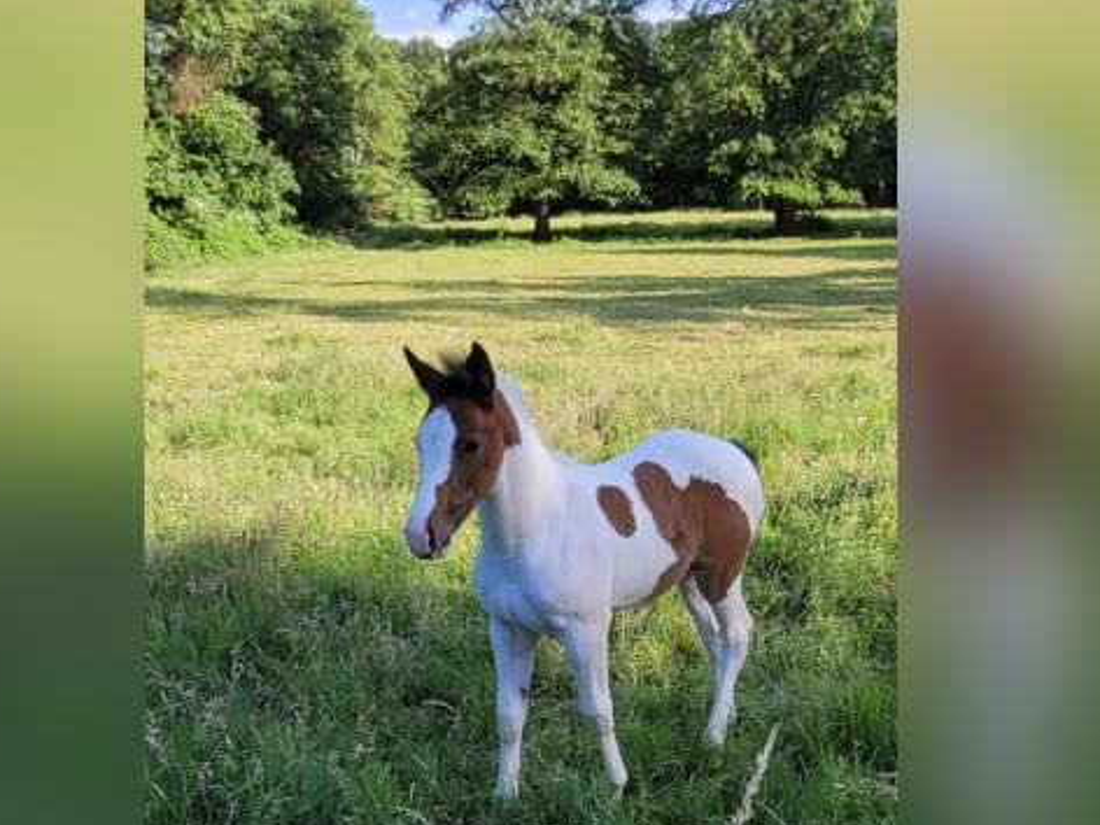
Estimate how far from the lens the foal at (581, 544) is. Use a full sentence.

The foal at (581, 544) lies at roughly 468.5 cm from the camera.

